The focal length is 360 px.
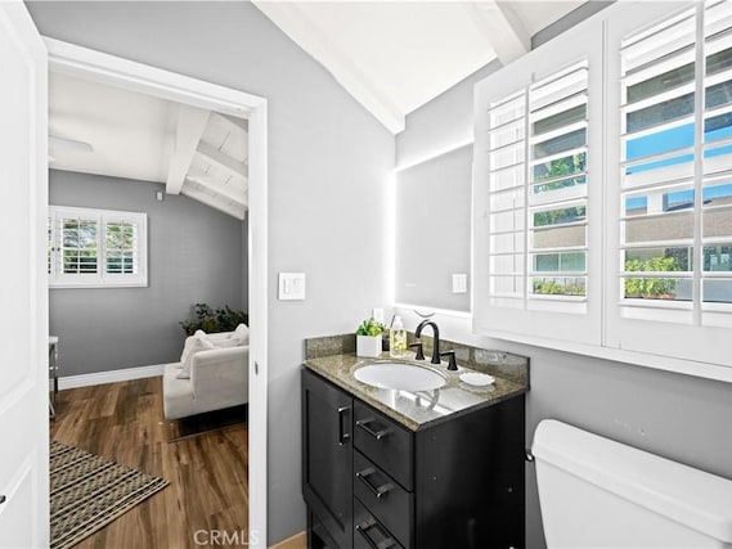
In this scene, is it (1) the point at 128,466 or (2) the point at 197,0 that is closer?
(2) the point at 197,0

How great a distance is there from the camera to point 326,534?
1.58 meters

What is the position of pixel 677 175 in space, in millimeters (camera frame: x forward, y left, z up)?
(972, -828, 264)

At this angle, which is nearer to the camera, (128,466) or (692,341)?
(692,341)

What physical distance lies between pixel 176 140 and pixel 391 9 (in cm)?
216

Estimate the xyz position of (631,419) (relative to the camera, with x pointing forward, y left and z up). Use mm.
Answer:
(1127, -817, -448)

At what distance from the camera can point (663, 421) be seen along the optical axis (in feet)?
3.47

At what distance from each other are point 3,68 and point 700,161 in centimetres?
170

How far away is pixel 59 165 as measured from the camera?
384 centimetres

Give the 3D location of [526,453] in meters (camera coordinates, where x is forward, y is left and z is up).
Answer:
(1.43, -0.63, -0.70)

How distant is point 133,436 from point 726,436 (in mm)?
3489

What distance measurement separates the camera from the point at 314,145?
5.93ft

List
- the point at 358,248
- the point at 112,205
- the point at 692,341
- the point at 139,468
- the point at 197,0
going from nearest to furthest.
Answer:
1. the point at 692,341
2. the point at 197,0
3. the point at 358,248
4. the point at 139,468
5. the point at 112,205

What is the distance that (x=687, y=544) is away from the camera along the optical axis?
84 centimetres

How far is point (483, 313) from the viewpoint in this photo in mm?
1494

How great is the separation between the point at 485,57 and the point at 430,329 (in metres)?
1.28

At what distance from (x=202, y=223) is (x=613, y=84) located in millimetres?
4819

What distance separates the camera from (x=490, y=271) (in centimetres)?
147

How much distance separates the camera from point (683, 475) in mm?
950

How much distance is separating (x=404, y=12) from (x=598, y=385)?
61.6 inches

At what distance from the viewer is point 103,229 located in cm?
423

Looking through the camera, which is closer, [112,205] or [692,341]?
[692,341]

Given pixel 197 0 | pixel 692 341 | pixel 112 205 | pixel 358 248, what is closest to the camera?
pixel 692 341
